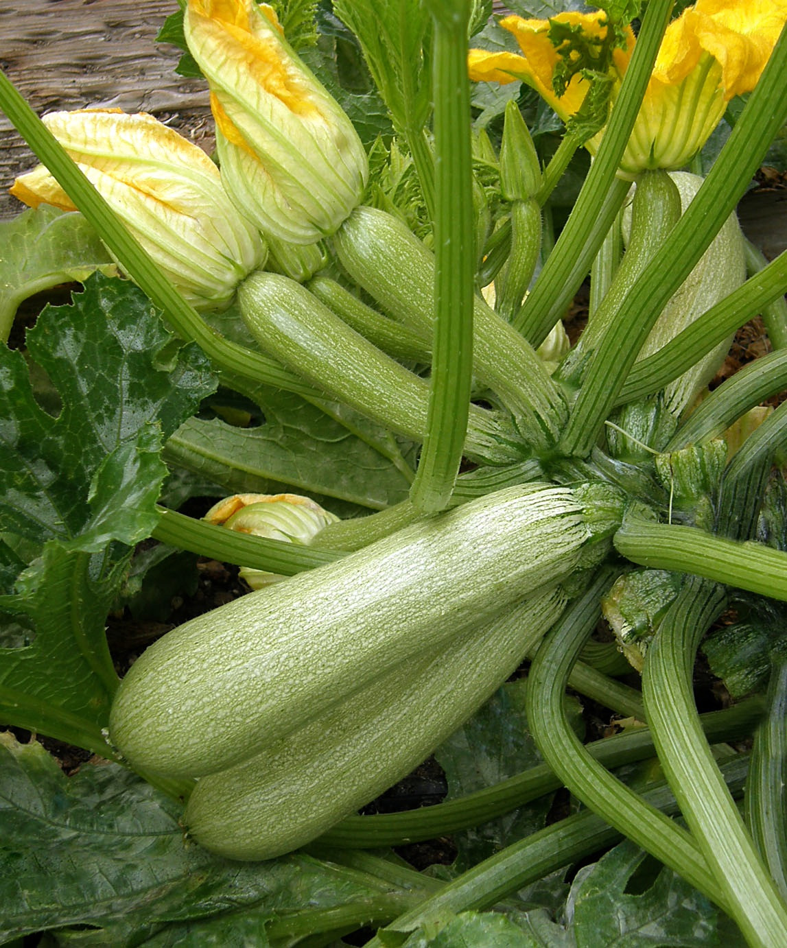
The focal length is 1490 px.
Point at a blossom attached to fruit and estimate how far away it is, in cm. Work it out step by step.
Location: (156, 198)
Edges: (49, 114), (250, 272)
Span in pixels = sqrt((250 - 49)^2 + (272 - 114)^2) = 256 px
Actual span: about 9.3 cm
Distance from the camera = focal length * actual span / span in pixels = 1490 * 9.3 / 256 = 54.1 cm
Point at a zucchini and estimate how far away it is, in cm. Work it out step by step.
Location: (337, 628)
Edges: (114, 742), (580, 507)
Span in pixels = sqrt((580 - 114)^2 + (742 - 507)^2) = 522 px
Actual span: about 17.3 cm
Distance from the camera = focal length * actual span / span in pixels = 1490 * 17.3 / 522 = 49.4 cm
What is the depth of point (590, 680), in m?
0.621
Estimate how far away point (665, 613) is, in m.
0.526
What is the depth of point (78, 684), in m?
0.532
